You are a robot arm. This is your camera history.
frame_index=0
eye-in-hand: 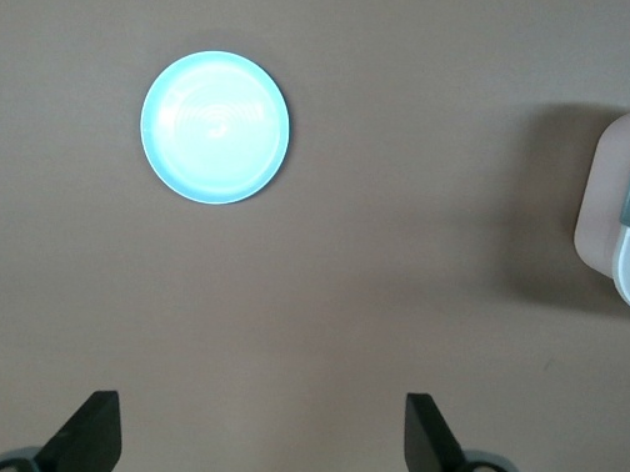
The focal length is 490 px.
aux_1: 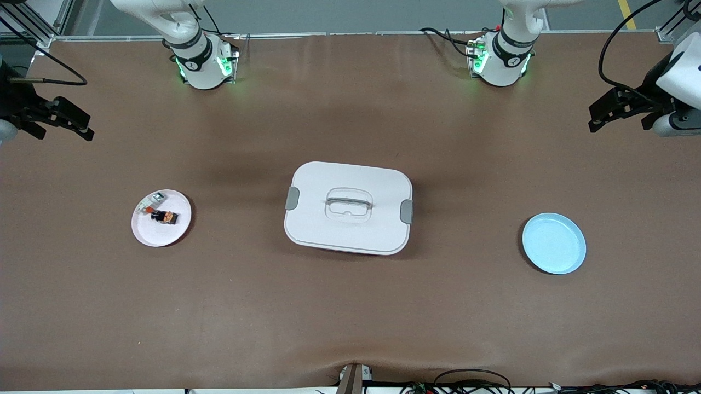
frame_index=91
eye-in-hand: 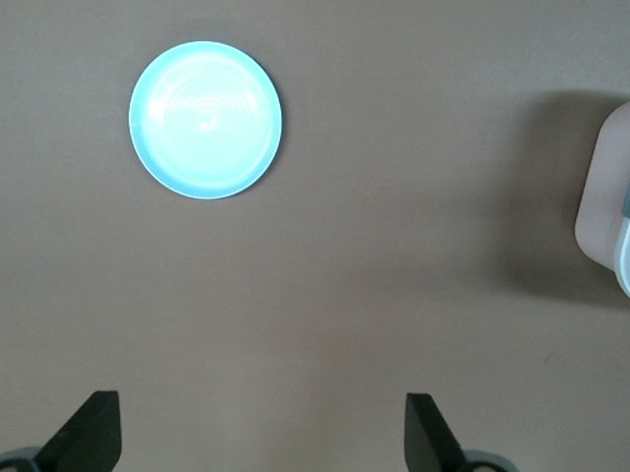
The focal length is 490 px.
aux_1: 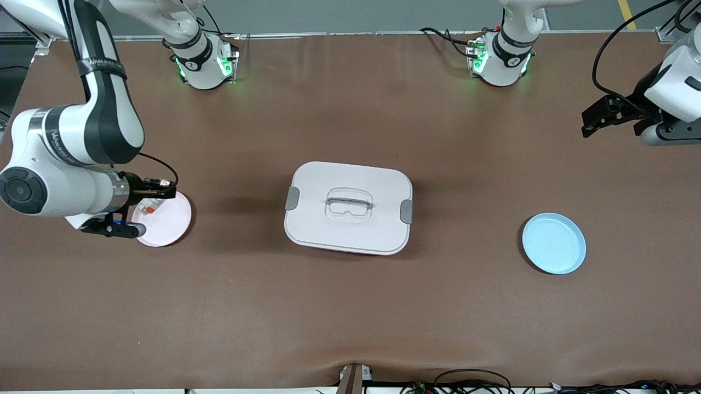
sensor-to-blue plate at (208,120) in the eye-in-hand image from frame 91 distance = 582 millimeters.
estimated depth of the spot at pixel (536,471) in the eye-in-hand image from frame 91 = 684 millimeters.
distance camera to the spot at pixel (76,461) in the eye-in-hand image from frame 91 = 119 millimeters.
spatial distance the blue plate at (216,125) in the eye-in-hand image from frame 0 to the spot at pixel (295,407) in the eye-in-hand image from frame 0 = 395 millimeters.
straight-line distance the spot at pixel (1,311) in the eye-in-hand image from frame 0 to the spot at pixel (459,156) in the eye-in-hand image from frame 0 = 648 millimeters.
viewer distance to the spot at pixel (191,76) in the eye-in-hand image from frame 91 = 570 millimeters.
